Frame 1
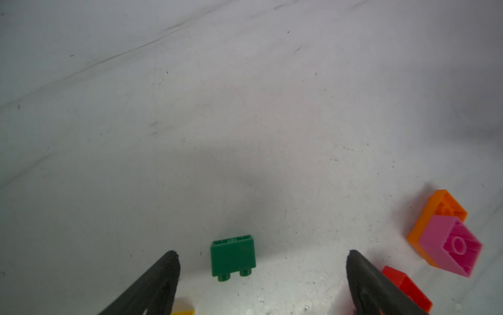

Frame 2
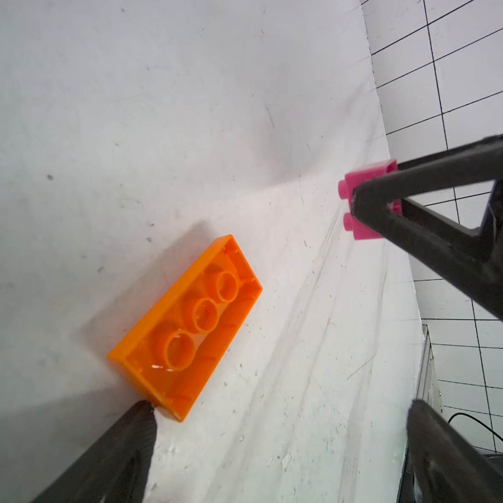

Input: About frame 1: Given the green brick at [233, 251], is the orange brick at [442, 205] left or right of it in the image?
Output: Right.
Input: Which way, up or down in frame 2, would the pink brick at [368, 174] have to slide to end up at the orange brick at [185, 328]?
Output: Down.
